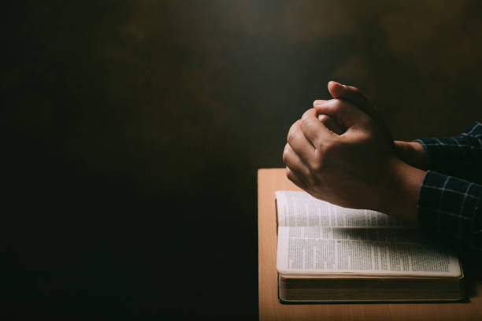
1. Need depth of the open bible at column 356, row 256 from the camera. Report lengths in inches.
27.1 inches
